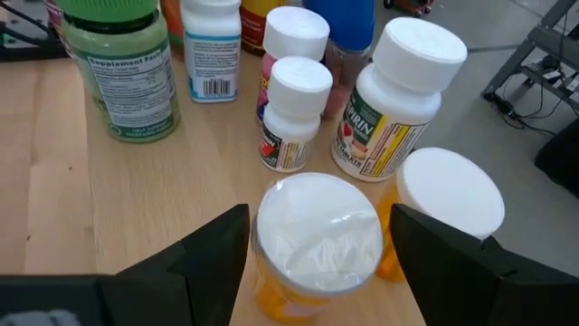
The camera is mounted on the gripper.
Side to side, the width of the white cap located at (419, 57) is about 4.0 centimetres.
